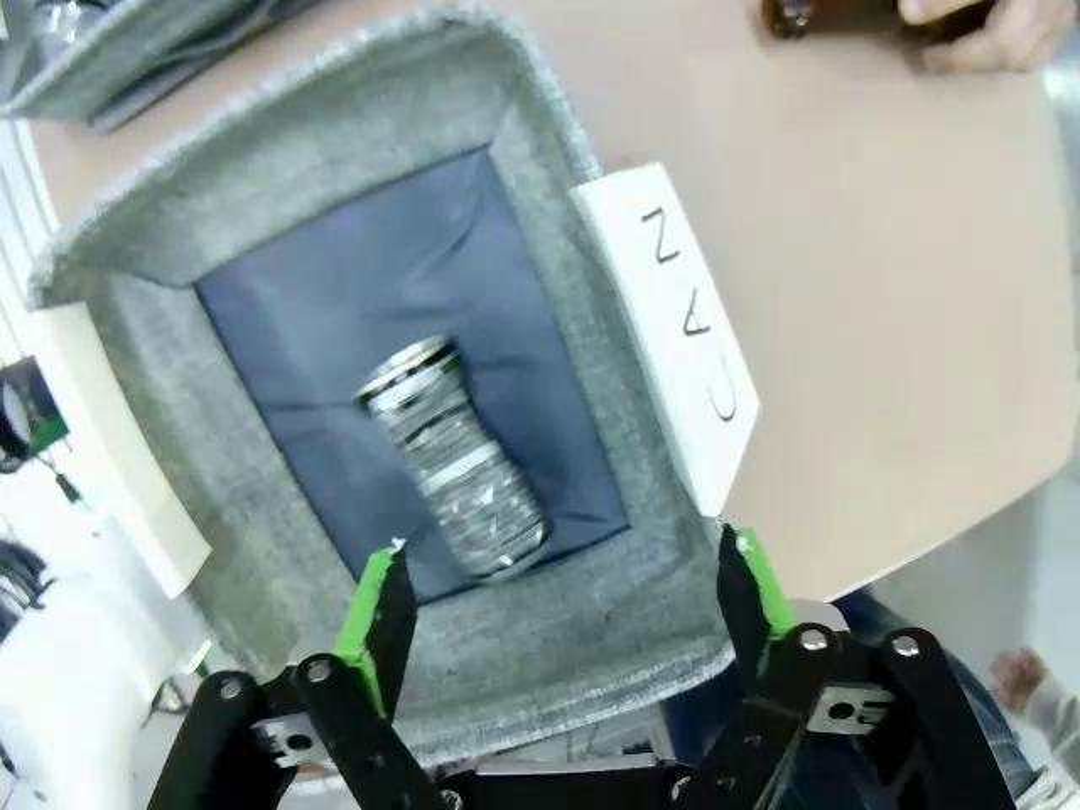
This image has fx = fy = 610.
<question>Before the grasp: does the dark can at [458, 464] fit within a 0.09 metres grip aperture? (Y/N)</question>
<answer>Y</answer>
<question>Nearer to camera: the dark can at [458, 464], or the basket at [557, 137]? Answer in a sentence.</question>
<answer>From the camera's viewpoint, the closer of the dark can at [458, 464] and the basket at [557, 137] is the basket.</answer>
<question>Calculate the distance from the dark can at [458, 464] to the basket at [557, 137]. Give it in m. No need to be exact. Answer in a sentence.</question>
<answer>The estimated distance from the basket at [557, 137] to the dark can at [458, 464] is 0.15 metres.</answer>
